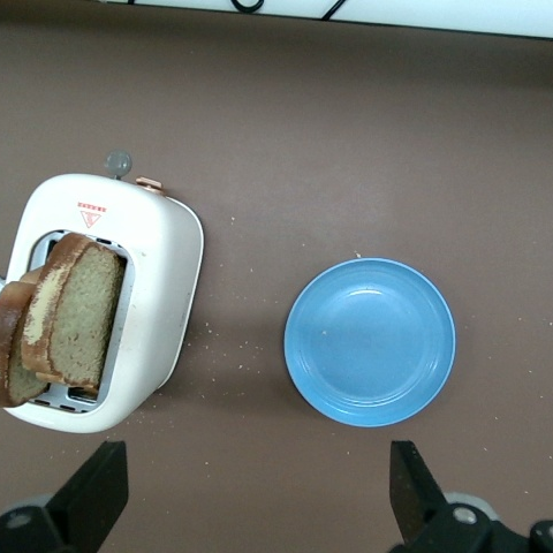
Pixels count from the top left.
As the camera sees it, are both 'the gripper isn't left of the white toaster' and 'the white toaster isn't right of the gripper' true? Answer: Yes
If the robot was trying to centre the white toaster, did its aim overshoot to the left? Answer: No
